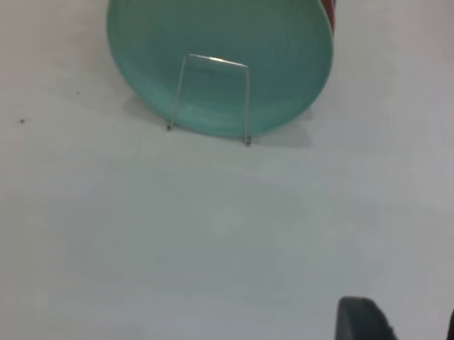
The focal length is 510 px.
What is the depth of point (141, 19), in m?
0.509
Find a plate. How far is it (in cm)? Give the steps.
Location: (218, 25)
Edge pixels: (120, 72), (329, 72)
Apparent span = 329 − 120 = 209 px
Actual span ≈ 20.8 cm
Distance from the camera = focal length × actual span ÷ apparent span = 510 × 20.8 ÷ 209 = 50.8 cm
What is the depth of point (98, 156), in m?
0.522
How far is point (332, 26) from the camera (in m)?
0.475
